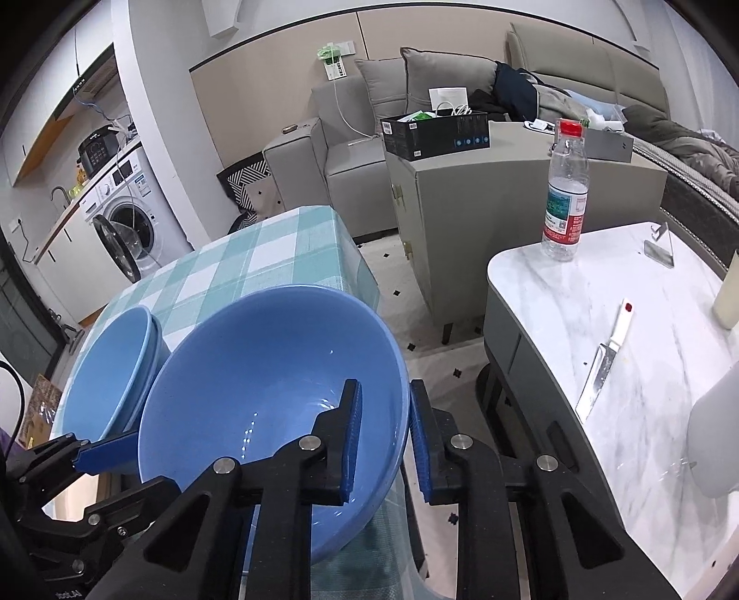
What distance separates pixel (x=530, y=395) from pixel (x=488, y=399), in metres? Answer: Somewhere around 0.252 metres.
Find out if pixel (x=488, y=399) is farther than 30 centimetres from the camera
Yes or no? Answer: Yes
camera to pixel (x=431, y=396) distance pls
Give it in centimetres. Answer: Roughly 67.4 centimetres.
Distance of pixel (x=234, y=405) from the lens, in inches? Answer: Roughly 7.0 inches from the viewpoint.
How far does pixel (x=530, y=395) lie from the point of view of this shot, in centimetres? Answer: Approximately 34.7 centimetres.
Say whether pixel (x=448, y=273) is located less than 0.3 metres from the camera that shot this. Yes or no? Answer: No
